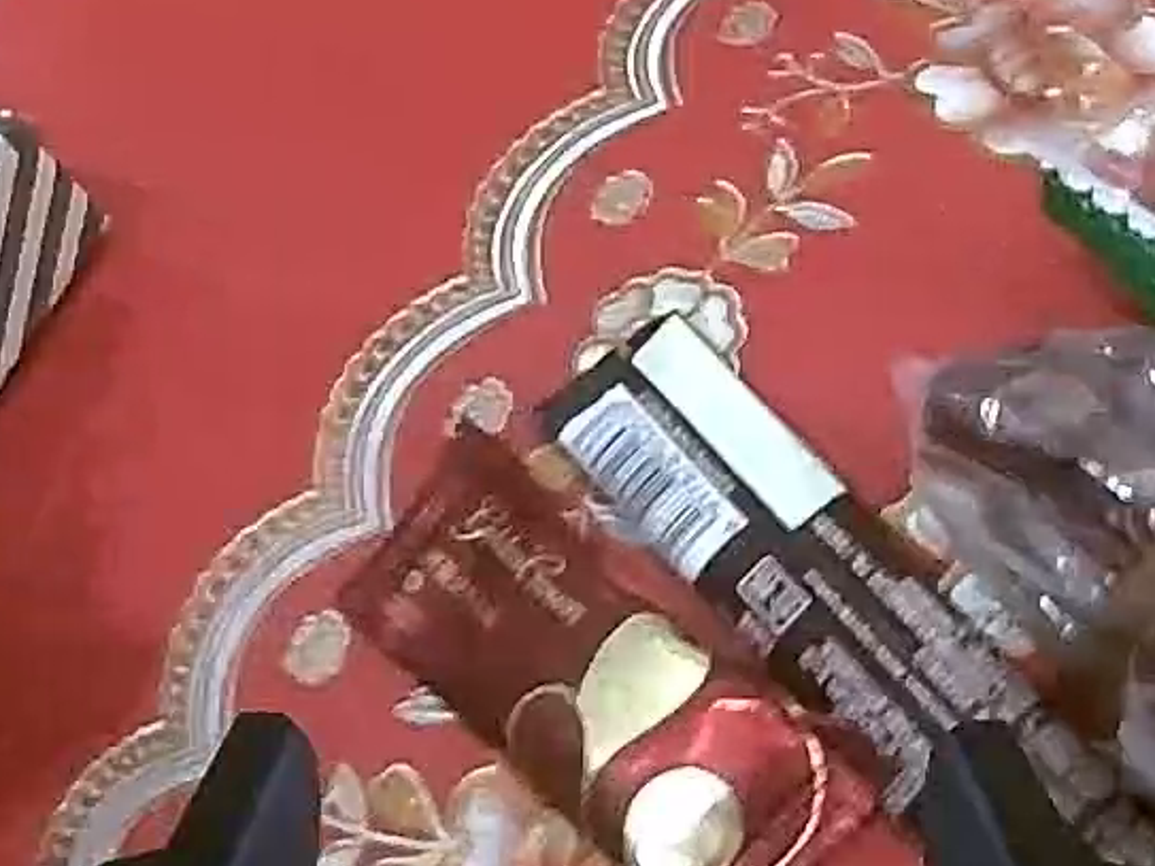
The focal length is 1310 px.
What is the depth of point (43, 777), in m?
0.200
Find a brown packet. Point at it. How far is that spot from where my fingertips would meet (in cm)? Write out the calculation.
Where the fingertips would meet: at (627, 801), depth ~ 12.9 cm
Brown packet: at (496, 594), depth ~ 18.8 cm
Ahead = object depth - fingertip depth = 18.8 - 12.9 = 5.9 cm
Right of the fingertips ~ -1.8 cm
Down from the fingertips ~ -1.4 cm
Total distance = sqrt(ahead**2 + right**2 + down**2) = sqrt(5.9**2 + (-1.8)**2 + (-1.4)**2) = 6.3 cm
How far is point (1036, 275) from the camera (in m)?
0.186
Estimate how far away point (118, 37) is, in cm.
30.9
